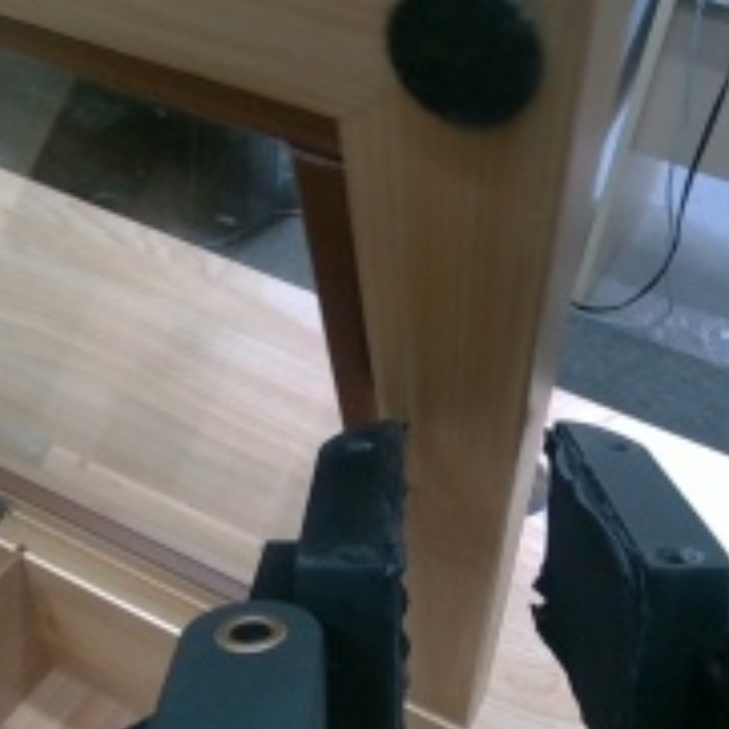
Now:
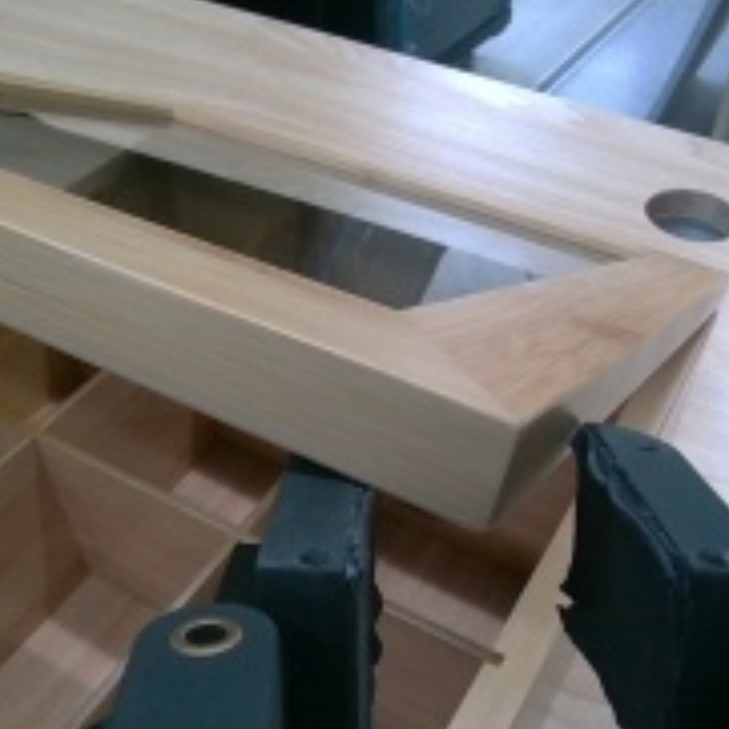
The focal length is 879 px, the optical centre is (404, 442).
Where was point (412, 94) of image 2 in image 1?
[224, 311]
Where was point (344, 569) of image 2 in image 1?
on the gripper
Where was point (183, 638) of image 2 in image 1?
on the gripper
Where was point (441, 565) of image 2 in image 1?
out of view
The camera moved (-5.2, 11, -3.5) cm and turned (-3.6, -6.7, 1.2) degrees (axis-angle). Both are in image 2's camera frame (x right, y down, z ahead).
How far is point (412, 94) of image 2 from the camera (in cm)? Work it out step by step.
In image 1: (224, 311)
Lens distortion: small
Corrected for the turn = (224, 311) rotated by (3.6, 6.7, -1.2) degrees = (324, 259)
Disparity in y = 259 − 94 = 165 px
Pixels from centre = 259 − 442 = -183 px
Depth = (focal length × move down − pixels from centre × move ahead) ÷ disparity = (879 × 11 − (-183) × (-3.5)) ÷ 165 = (9669 − 640.5) ÷ 165 = 9028.5 ÷ 165 = 54.7 cm
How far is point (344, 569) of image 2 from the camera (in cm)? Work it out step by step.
In image 1: it moves with the camera, so can't triangulate
Estimated depth ≈ 7.2 cm
